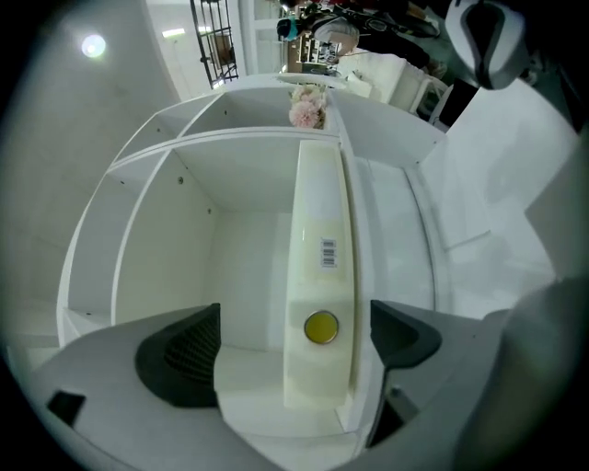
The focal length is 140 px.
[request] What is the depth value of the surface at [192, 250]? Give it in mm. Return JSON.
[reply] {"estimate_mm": 280}
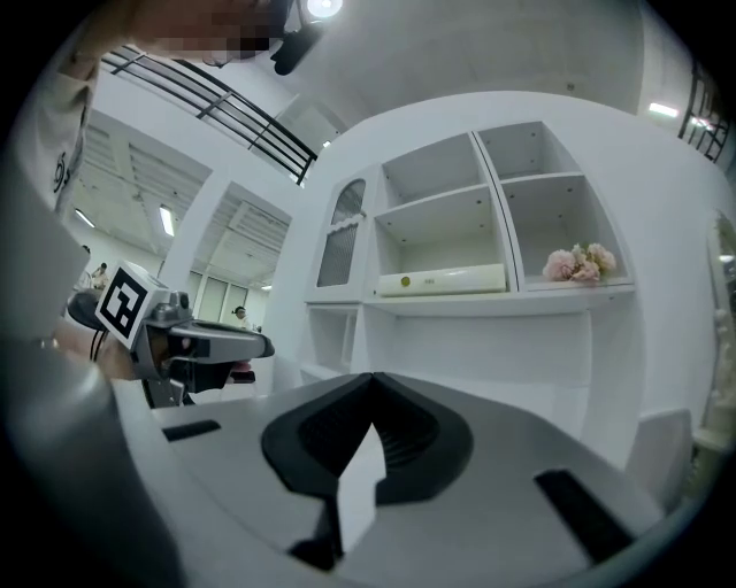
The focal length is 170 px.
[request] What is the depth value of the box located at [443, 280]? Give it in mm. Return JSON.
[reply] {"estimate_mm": 390}
